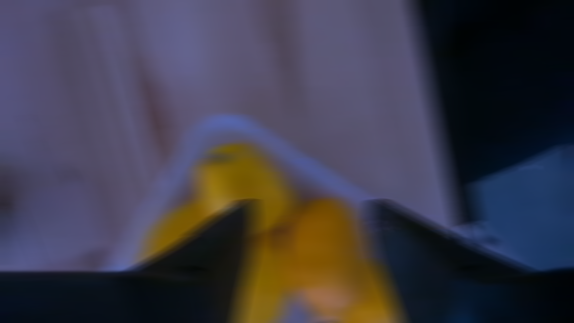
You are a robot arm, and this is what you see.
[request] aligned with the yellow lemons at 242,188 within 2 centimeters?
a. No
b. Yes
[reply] a
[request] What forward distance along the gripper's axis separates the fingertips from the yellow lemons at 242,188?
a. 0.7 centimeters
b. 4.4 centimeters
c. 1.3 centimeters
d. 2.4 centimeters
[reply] b
